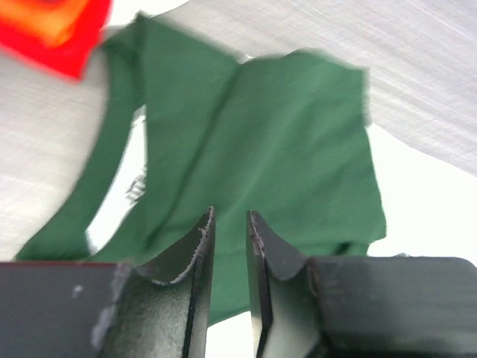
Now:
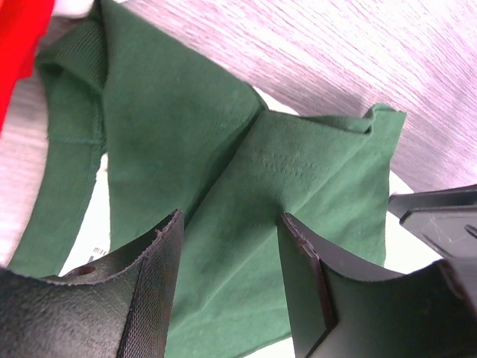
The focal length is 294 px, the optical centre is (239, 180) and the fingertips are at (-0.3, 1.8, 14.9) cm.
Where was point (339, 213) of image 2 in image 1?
[331, 152]
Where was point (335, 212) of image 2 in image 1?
[326, 150]
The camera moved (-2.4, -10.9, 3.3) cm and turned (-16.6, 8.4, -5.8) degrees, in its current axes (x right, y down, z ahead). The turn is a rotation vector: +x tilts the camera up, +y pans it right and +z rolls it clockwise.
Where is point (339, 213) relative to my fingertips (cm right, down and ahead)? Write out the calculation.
Match in image 1: (331, 152)
Lens distortion: small
Corrected for the turn = (331, 152) rotated by (16.6, -8.4, 5.8) degrees = (297, 72)
Disparity in y = 72 - 213 = -141 px
Pixels from centre = 72 - 180 = -108 px
Depth = (focal length * move down - pixels from centre * move ahead) / disparity = (294 * (-10.9) - (-108) * 3.3) / (-141) = (-3204.6 - (-356.4)) / (-141) = -2848.2 / (-141) = 20.2 cm
Right of the camera = (x - centre x) * depth / focal length = (339 - 239) * 20.2 / 294 = 6.9 cm
Down from the camera = (y - centre y) * depth / focal length = (213 - 180) * 20.2 / 294 = 2.3 cm
Offset = (right, down, depth) - fingertips = (6.9, 2.3, 20.2) - (-0.3, 1.8, 14.9) = (7.2, 0.5, 5.3) cm
Would the fingertips close on that exact spot? no
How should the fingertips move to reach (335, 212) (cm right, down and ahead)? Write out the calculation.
Match in image 1: (326, 150)
Lens distortion: small
Corrected for the turn = (326, 150) rotated by (16.6, -8.4, 5.8) degrees = (292, 69)
Disparity in y = 69 - 212 = -143 px
Pixels from centre = 69 - 180 = -111 px
Depth = (focal length * move down - pixels from centre * move ahead) / disparity = (294 * (-10.9) - (-111) * 3.3) / (-143) = (-3204.6 - (-366.3)) / (-143) = -2838.3 / (-143) = 19.8 cm
Right of the camera = (x - centre x) * depth / focal length = (335 - 239) * 19.8 / 294 = 6.5 cm
Down from the camera = (y - centre y) * depth / focal length = (212 - 180) * 19.8 / 294 = 2.2 cm
Offset = (right, down, depth) - fingertips = (6.5, 2.2, 19.8) - (-0.3, 1.8, 14.9) = (6.8, 0.4, 4.9) cm
Would the fingertips close on that exact spot? no
